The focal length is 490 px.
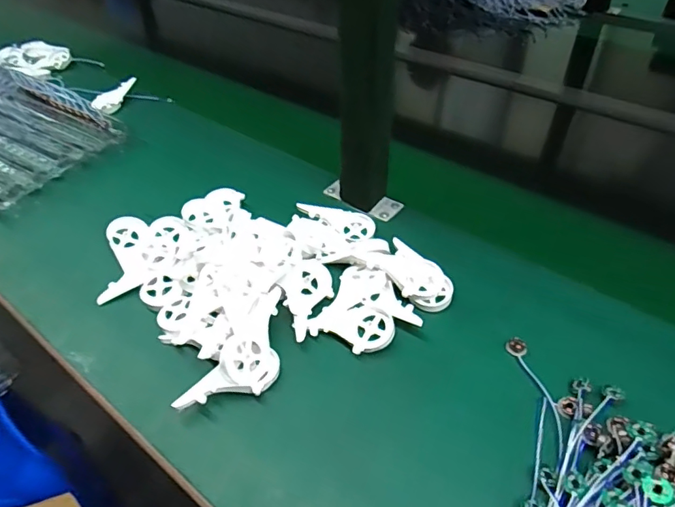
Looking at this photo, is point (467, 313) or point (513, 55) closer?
point (467, 313)

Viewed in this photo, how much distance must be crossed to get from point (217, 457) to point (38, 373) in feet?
3.223

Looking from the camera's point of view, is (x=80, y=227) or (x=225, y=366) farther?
(x=80, y=227)

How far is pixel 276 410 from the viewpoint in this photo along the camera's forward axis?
42.2 cm

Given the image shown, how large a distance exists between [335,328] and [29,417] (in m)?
1.047

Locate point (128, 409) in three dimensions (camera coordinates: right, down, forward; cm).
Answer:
(-18.0, 13.5, 42.3)

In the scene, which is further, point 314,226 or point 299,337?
point 314,226

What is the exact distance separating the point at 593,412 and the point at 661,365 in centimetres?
13.0

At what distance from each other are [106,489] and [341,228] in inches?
39.62

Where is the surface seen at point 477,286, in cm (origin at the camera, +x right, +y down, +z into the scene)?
(15.2, 3.6, 53.1)

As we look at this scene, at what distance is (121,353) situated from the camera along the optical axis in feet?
1.526

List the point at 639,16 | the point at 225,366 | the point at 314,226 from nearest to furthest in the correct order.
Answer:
the point at 225,366
the point at 314,226
the point at 639,16

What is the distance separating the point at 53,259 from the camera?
574mm

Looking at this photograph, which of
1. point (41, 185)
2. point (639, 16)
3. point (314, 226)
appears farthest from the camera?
point (639, 16)

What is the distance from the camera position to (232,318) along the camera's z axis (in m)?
0.453

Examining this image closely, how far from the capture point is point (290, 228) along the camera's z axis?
1.813ft

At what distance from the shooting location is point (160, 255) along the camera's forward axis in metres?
0.534

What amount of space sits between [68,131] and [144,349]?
462 millimetres

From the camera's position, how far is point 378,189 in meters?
0.616

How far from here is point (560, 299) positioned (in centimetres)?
53.5

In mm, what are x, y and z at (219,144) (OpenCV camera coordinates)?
(-178, -166, 740)

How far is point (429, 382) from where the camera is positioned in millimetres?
428

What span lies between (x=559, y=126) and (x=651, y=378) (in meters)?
0.995
